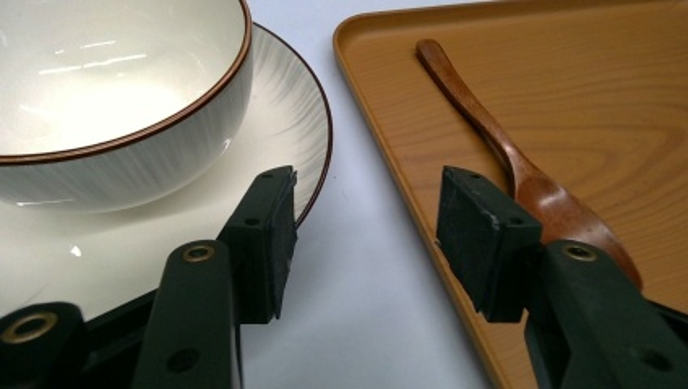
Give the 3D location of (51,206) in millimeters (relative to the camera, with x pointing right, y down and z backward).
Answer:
(-90, 4, -108)

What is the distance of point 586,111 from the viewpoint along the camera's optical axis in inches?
8.97

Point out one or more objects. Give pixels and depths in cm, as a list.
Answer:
- plate [276,104]: 18.8 cm
- spoon [518,170]: 18.4 cm

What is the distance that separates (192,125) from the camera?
0.10 metres

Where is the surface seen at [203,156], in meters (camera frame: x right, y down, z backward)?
(-0.049, -0.013, -0.123)

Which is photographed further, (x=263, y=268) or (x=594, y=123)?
(x=594, y=123)

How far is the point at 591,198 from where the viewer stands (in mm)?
190

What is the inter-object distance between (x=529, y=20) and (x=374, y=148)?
19.4 centimetres

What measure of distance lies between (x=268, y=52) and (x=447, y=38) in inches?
5.32

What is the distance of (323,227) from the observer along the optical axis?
0.17 m

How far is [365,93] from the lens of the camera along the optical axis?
21.1cm

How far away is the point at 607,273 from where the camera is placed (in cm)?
6.6

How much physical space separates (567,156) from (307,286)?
167 mm

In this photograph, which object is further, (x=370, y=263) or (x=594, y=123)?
(x=594, y=123)

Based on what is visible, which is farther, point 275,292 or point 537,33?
point 537,33

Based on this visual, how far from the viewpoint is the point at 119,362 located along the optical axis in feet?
0.21

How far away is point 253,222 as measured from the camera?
80mm

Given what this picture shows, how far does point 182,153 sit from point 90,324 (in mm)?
60
